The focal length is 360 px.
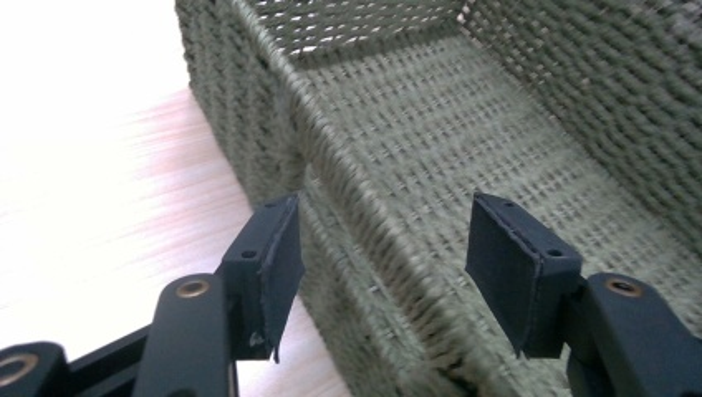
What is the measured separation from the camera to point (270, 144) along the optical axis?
154mm

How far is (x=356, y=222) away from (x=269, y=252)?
35 millimetres

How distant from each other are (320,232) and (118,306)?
118mm

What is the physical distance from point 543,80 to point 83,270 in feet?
1.174

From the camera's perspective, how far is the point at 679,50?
0.754 feet

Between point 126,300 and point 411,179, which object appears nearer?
point 126,300

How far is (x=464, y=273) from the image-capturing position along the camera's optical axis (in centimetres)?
22.1

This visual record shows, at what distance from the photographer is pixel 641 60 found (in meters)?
0.248

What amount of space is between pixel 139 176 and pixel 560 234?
28.4 centimetres

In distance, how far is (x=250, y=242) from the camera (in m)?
0.078

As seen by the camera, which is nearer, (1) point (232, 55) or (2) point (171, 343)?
(2) point (171, 343)

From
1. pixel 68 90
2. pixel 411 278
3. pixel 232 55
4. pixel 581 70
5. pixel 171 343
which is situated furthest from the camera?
pixel 581 70

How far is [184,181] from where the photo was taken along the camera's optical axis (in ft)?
0.724

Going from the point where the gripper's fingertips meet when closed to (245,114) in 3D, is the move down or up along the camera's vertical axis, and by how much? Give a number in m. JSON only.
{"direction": "up", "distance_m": 0.046}

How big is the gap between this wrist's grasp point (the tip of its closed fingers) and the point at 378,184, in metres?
0.135

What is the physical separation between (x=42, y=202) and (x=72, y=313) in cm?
6.9

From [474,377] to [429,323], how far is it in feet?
0.051

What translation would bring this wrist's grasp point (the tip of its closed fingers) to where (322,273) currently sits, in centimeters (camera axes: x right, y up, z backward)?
(-2.2, -2.6, -4.0)

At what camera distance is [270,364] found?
179mm

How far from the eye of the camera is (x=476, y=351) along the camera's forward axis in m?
0.083

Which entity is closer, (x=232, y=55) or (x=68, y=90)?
(x=232, y=55)

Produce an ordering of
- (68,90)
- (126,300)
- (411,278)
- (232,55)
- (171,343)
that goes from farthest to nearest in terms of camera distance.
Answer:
(68,90)
(126,300)
(232,55)
(411,278)
(171,343)

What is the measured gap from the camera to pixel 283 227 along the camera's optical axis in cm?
8.8

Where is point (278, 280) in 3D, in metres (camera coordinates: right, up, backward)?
(-0.016, -0.019, -0.082)

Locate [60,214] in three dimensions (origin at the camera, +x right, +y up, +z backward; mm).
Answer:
(-160, -9, -196)

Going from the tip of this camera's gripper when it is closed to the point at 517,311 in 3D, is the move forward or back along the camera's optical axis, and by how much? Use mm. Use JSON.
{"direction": "back", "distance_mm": 33}

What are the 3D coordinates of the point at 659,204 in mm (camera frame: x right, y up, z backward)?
(236, -5, -270)
